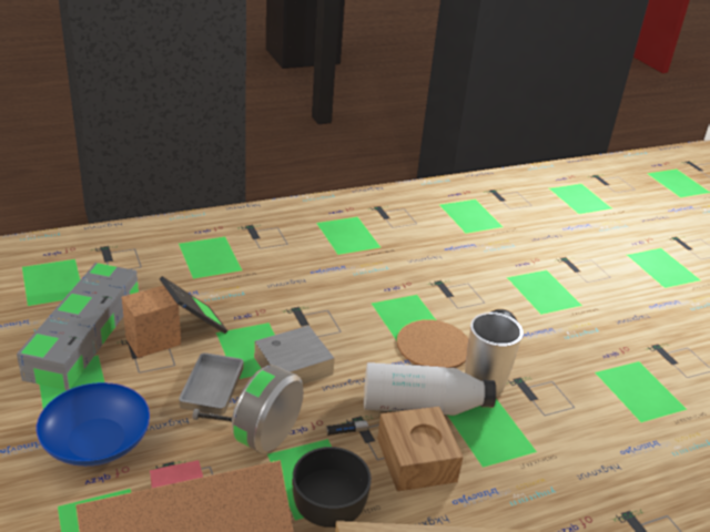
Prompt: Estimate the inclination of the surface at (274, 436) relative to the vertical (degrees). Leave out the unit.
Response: 0

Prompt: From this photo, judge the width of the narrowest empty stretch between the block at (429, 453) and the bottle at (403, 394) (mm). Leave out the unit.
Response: 11

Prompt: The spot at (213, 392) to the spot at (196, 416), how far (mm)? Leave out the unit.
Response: 44

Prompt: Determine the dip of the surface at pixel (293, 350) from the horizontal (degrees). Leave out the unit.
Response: 0

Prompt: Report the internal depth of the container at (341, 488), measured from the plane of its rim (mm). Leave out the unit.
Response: 28

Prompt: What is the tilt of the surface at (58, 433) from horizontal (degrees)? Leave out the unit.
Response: 30

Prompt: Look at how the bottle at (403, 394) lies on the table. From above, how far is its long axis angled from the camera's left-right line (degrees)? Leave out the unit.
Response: 0

